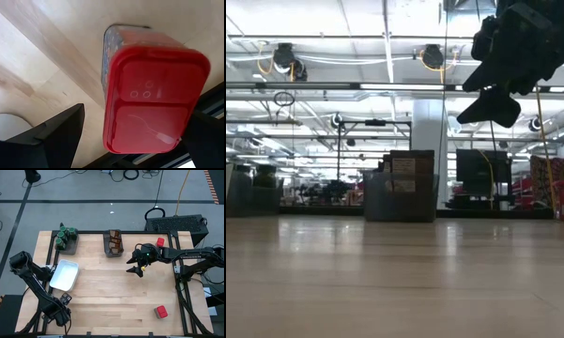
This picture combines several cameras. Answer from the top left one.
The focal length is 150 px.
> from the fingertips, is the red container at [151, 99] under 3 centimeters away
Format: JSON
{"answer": false}
